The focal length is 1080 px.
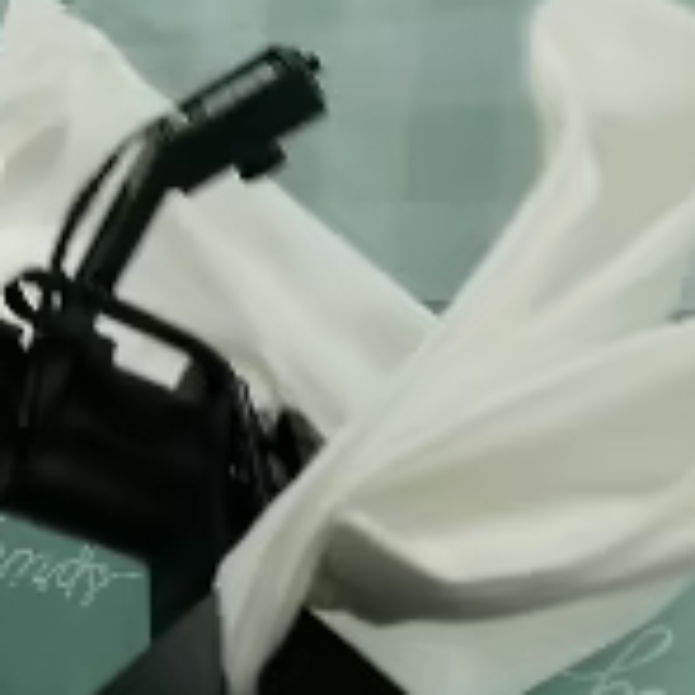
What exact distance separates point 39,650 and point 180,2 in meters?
0.318

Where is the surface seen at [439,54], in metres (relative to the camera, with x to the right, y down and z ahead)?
(0.036, -0.119, 0.452)

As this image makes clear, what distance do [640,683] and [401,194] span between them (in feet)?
0.682

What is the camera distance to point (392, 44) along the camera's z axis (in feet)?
1.519

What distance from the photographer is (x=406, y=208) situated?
0.447m

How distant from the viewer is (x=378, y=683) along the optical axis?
0.150 metres

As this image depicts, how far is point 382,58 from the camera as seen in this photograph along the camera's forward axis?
18.26 inches

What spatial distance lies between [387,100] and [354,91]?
0.017m

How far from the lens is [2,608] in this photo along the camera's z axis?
51.4 centimetres

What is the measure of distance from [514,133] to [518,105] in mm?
11

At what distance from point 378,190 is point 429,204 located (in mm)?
25

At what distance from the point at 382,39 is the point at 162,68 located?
0.117m

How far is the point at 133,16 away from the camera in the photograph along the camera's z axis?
1.741 ft

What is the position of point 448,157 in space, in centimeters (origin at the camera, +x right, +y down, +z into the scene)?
(4.0, -7.6, 44.2)

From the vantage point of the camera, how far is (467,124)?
442 millimetres

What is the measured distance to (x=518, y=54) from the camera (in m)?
0.439

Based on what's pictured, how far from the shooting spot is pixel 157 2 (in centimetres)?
52.5

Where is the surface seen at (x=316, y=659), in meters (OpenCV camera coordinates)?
(-0.004, 0.046, 0.155)
